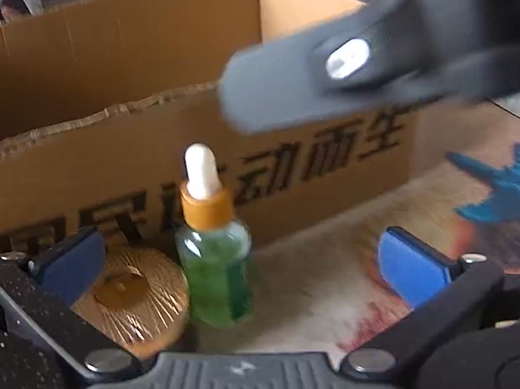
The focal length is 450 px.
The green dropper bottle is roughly 0.03 m across.
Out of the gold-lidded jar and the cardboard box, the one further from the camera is the cardboard box.
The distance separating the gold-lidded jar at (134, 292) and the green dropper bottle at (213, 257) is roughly 0.04 m.
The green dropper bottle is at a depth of 0.19 m.
